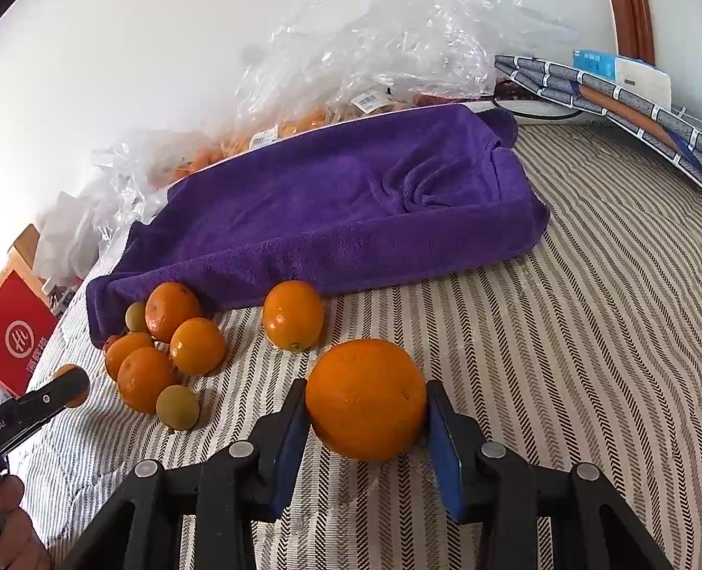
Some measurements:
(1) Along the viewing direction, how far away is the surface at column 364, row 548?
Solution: That's 86mm.
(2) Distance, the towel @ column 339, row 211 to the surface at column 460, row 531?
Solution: 215mm or so.
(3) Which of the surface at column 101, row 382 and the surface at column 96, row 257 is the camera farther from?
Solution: I'd go with the surface at column 96, row 257.
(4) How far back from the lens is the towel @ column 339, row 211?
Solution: Close to 240mm.
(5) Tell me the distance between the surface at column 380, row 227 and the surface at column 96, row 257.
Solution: approx 646mm
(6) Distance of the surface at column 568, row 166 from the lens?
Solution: The surface at column 568, row 166 sits about 219mm away.
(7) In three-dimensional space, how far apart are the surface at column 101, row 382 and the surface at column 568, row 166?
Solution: Around 431mm, point to point.
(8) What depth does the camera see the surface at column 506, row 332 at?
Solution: The depth is 134mm.
